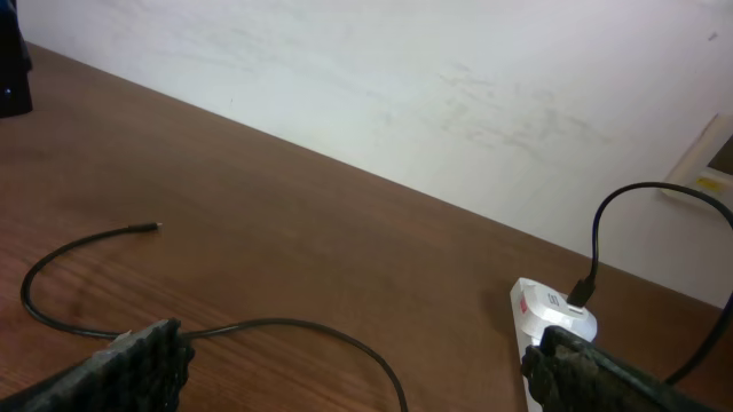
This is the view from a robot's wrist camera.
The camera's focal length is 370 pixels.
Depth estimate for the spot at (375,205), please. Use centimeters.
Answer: around 54.3 centimeters
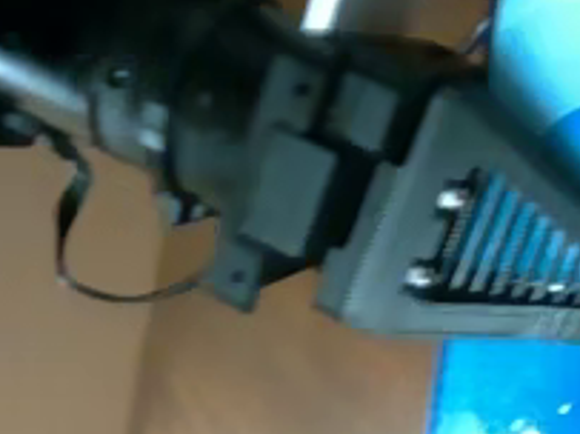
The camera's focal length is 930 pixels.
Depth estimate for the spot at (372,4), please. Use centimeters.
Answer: around 22.0 centimeters
